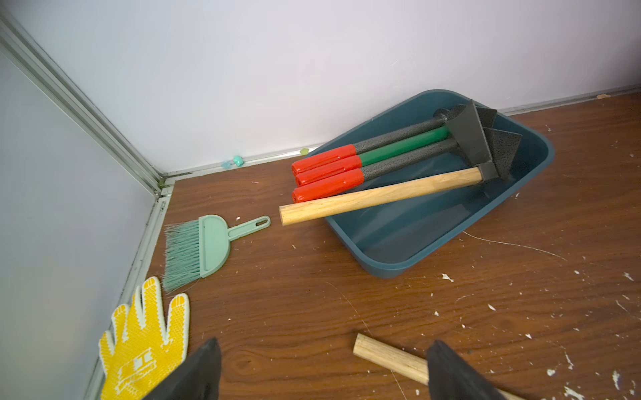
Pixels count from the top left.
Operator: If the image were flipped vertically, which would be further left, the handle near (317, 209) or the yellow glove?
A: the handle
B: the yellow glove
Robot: B
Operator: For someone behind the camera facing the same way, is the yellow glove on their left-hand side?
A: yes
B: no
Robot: A
